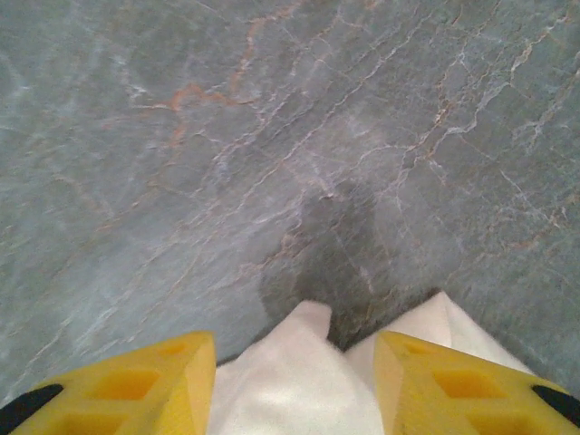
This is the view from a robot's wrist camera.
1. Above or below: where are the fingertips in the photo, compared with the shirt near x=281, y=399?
above
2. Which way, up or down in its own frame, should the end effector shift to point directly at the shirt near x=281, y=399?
down
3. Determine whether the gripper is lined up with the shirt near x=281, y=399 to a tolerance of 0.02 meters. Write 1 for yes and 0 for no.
0
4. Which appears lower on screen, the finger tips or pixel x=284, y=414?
pixel x=284, y=414
